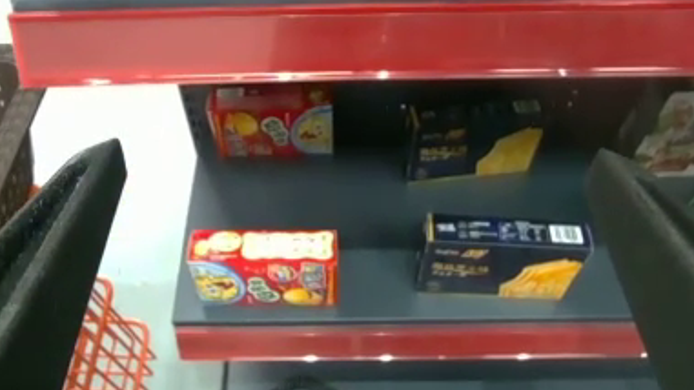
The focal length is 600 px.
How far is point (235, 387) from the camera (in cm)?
113.5
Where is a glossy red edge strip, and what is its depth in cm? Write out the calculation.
Pixel: (618, 37)
Endpoints: (449, 5), (451, 77)
Apparent size = √((451 − 449)² + (77 − 5)²) = 72 px
True size ≈ 4.0 cm
Depth = focal length × true size / apparent size = 600 × 4.0 / 72 = 33.3 cm
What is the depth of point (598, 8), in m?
0.315
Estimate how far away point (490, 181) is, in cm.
79.6
